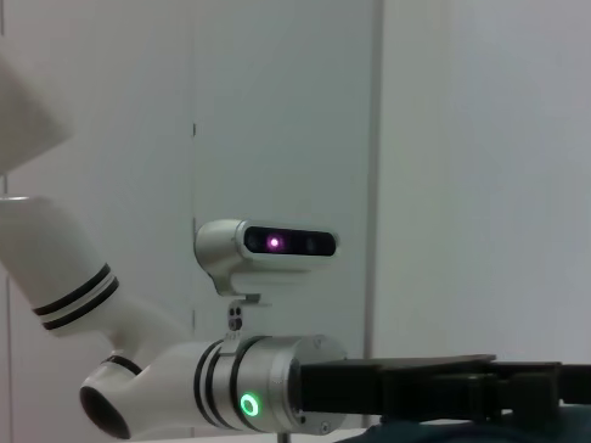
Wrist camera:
Which is nearer in depth, the surface at (85, 270) or the surface at (106, 200)? surface at (85, 270)
How far apart are the surface at (40, 355) and the surface at (106, 200) in real space, point to point? (Unit: feet) 1.2
Guess how far the surface at (40, 355) is from the lens. (Unit: feet) 5.1
Tell me the distance from the camera to the surface at (96, 140). (Unit: feet) 4.7
How far back from the lens is the surface at (248, 180)? (Unit: feet) 4.9
What's the distance from my viewpoint to the surface at (165, 160)? (Unit: feet) 4.8
Under 8 feet from the camera, the surface at (388, 315)? Yes
